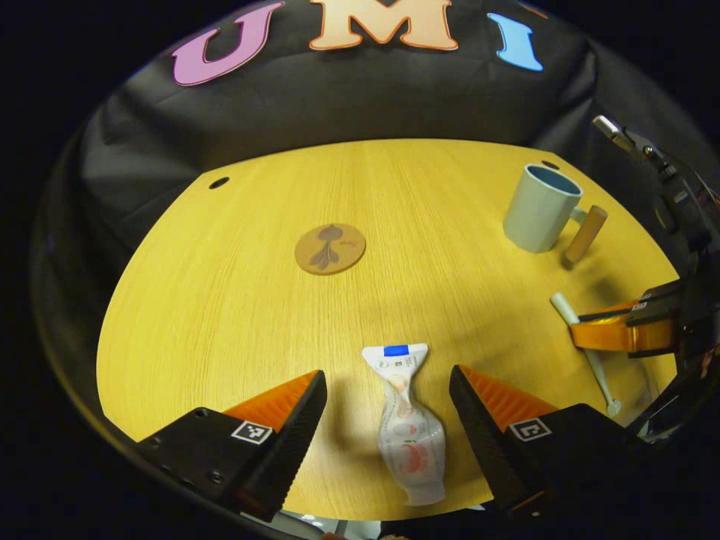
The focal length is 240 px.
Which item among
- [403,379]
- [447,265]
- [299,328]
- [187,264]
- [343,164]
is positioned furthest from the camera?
[343,164]

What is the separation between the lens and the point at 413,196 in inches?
12.47

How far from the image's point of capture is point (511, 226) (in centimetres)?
23.3

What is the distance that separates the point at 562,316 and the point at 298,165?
53.2 cm

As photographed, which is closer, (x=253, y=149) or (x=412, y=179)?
(x=412, y=179)

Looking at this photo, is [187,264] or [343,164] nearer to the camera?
[187,264]

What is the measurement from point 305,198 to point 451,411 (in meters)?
0.352

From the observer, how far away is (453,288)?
209mm

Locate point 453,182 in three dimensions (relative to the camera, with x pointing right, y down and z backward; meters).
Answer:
(0.146, -0.161, -0.341)

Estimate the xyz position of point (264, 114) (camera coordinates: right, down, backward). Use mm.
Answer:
(-248, -426, -433)

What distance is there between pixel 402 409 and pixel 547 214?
9.36 inches

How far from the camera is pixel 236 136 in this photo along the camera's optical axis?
463mm

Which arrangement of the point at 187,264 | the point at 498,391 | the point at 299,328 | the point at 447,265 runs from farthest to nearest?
1. the point at 187,264
2. the point at 447,265
3. the point at 299,328
4. the point at 498,391

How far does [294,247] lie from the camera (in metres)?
0.272

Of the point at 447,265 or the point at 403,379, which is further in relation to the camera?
the point at 447,265

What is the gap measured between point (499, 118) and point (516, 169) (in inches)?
9.90

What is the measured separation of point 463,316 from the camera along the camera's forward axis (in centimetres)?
18.8

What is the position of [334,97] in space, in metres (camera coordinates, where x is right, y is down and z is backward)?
(-0.077, -0.469, -0.432)

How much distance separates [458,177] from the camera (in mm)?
353

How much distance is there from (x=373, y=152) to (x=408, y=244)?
1.062 ft

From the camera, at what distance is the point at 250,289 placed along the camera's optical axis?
23.5 centimetres

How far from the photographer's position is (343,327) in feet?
0.644

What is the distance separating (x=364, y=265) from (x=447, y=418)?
0.570 ft
